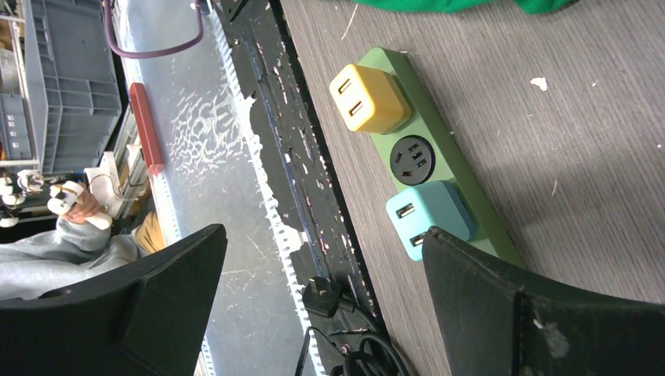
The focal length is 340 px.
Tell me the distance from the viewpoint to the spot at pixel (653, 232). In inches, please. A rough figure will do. Somewhere near 7 in.
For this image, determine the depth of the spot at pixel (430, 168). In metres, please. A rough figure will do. Close to 0.23 m.
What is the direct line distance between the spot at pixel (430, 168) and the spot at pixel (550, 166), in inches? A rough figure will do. Estimated: 3 in.
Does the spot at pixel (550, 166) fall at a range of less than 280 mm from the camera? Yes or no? Yes
